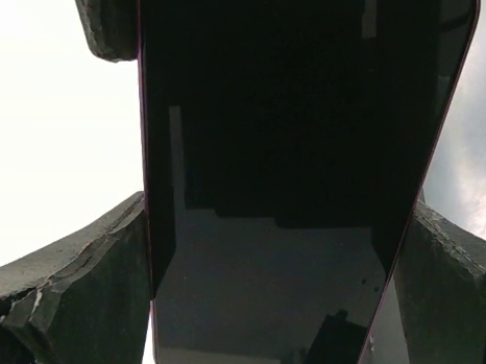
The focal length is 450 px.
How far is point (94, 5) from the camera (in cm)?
8.8
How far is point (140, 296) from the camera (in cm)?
11.8
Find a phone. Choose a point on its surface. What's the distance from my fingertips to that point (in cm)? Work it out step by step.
Where the fingertips would meet: at (277, 203), depth ≈ 14.9 cm
Phone: at (308, 29), depth ≈ 9.4 cm
Ahead = object depth - fingertip depth = 9.4 - 14.9 = -5.5 cm
Right of the fingertips ≈ 0.7 cm
Down from the fingertips ≈ -4.3 cm
Total distance = √(ahead² + right² + down²) = √((-5.5)² + 0.7² + (-4.3)²) = 7.0 cm
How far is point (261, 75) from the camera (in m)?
0.099
